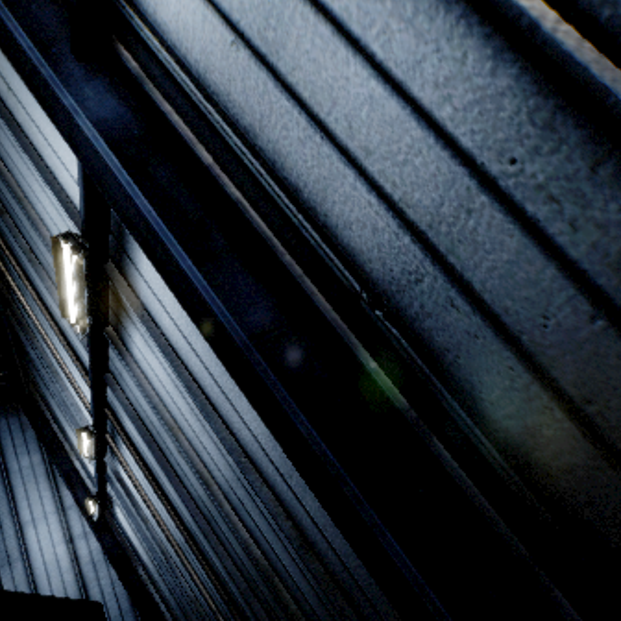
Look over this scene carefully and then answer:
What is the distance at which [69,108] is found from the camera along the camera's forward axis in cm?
345

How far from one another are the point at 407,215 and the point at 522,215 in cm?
53

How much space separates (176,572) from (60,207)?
782 cm

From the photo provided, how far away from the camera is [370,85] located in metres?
2.44

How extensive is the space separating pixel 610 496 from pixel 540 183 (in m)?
1.25

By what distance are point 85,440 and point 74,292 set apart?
541 centimetres

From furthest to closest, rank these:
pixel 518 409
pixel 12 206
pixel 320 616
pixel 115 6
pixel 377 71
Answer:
pixel 12 206, pixel 320 616, pixel 115 6, pixel 518 409, pixel 377 71

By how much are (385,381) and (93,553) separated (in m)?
16.8

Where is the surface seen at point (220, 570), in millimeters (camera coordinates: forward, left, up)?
(8274, 1317, -3765)

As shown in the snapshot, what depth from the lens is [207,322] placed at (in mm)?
3157

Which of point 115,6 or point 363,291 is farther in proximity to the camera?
point 115,6

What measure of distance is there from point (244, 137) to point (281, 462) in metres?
2.69

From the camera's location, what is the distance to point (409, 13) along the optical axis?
217 centimetres

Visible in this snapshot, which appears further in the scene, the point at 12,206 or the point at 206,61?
the point at 12,206

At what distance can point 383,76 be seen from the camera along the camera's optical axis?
237 centimetres

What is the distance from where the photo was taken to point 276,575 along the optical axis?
6.29 meters

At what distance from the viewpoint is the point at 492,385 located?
2.63 metres

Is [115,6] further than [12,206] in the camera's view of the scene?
No

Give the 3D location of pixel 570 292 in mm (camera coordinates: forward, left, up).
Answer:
(2170, -883, 54)

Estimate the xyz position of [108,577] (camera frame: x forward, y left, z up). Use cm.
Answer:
(1663, 604, -796)

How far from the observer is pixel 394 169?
2.53m

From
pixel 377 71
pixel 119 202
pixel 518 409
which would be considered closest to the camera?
pixel 377 71

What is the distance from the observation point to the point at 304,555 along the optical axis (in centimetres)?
512
